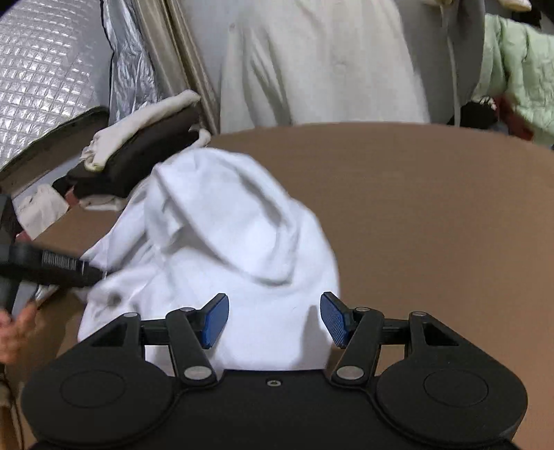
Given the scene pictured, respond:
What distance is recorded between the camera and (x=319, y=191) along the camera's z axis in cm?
33.1

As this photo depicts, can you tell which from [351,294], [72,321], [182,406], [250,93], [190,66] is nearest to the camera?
[182,406]

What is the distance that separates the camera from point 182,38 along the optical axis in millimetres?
1014

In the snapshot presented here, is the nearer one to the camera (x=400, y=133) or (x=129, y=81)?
(x=400, y=133)

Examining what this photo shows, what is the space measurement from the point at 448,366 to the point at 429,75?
1142 millimetres

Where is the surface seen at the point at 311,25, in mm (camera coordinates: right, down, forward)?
(127, -748, 630)

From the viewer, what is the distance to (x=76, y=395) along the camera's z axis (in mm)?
40

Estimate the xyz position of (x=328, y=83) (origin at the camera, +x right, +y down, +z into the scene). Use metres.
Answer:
(0.177, -0.527, 0.706)

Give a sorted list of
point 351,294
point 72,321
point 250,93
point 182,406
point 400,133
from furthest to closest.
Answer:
point 250,93 > point 400,133 > point 72,321 > point 351,294 > point 182,406

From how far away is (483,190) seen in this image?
253mm

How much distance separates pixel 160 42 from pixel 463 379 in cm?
154.3

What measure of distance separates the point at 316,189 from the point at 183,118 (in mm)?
485

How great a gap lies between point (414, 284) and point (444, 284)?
0.087ft

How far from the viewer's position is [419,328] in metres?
0.079

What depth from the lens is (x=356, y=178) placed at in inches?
13.51

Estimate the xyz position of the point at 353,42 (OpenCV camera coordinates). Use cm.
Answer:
(26.3, -67.5, 62.9)

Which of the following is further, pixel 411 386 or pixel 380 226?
pixel 380 226

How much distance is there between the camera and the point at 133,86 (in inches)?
38.15

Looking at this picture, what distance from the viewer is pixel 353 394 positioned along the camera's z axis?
5.1 centimetres

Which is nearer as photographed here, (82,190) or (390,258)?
(390,258)

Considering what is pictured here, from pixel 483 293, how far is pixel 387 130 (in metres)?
0.470

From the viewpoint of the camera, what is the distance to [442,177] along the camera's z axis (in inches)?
11.74

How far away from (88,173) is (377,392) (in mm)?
659
